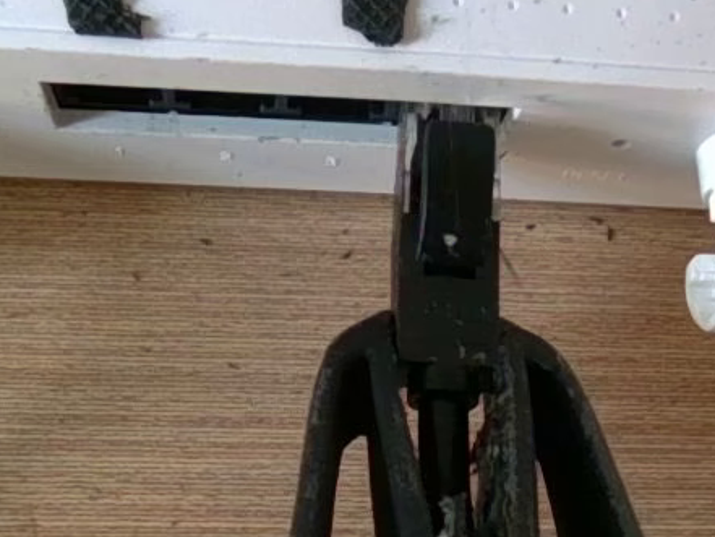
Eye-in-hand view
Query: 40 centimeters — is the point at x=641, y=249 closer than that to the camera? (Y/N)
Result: Y
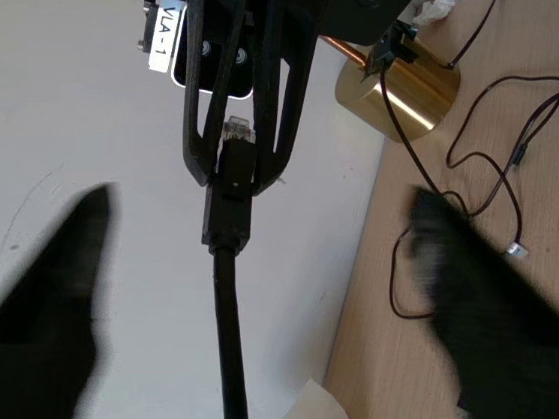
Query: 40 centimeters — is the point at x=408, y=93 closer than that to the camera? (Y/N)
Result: N
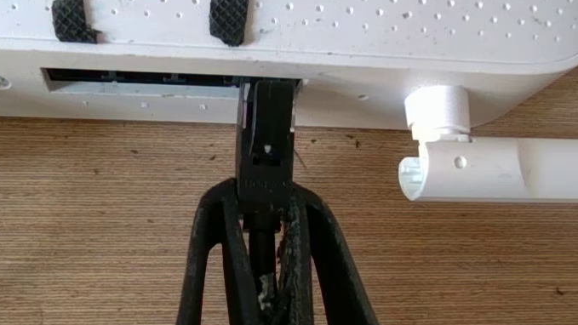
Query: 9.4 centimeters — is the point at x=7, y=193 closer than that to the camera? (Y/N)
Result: N
